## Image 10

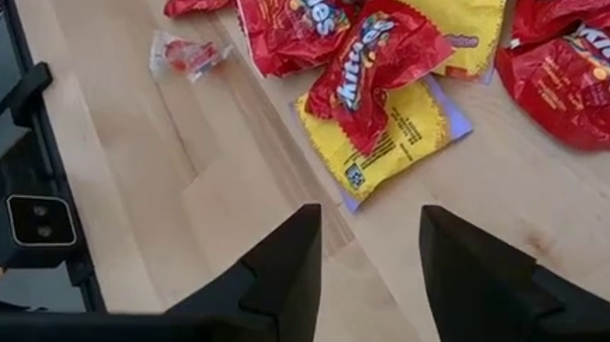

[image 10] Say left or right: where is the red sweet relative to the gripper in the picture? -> right
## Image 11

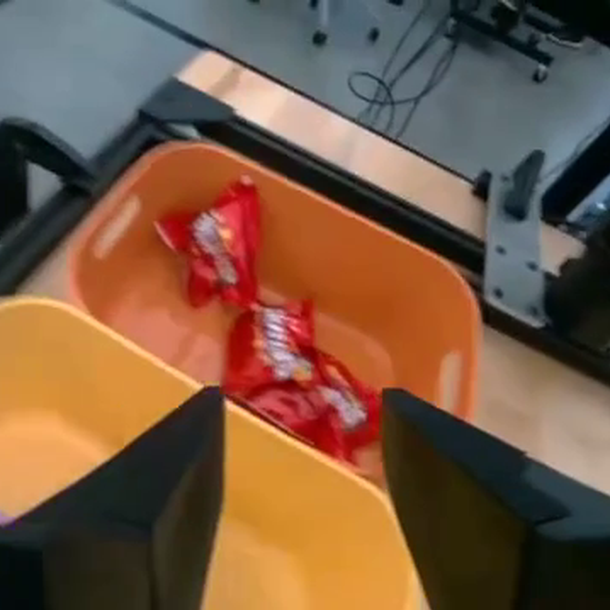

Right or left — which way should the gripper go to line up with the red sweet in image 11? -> left
